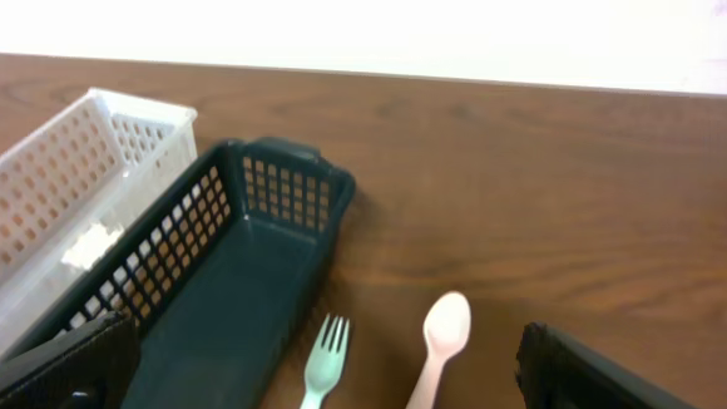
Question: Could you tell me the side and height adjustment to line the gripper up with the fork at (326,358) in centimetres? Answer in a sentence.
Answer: Lining the jaws up with the fork at (326,358) requires a translation of 0.0 cm to the right and 16.0 cm down.

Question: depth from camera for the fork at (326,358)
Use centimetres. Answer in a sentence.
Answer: Along the camera's viewing axis, the fork at (326,358) is 30.0 cm out.

